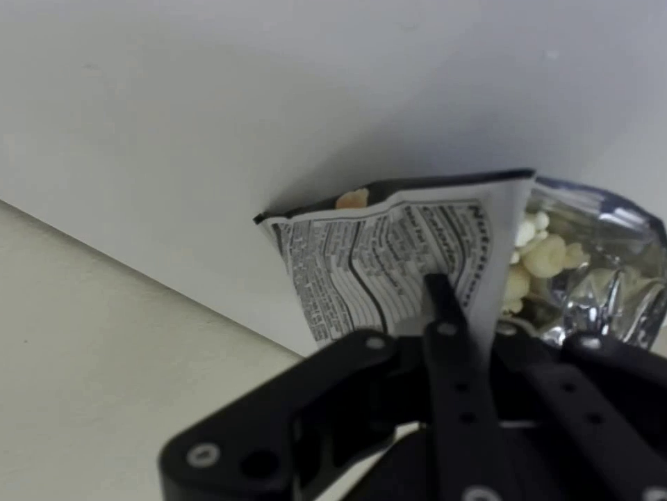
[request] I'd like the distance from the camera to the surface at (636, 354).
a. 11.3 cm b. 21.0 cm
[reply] a
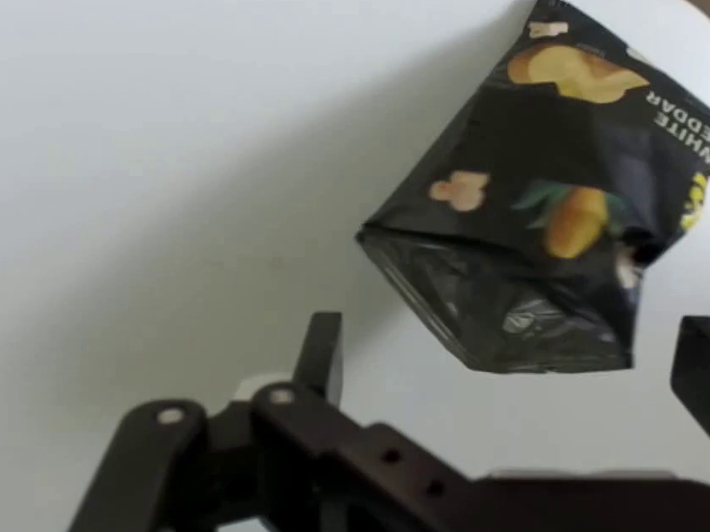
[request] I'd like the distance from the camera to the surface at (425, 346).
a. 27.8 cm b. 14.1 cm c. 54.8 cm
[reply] a
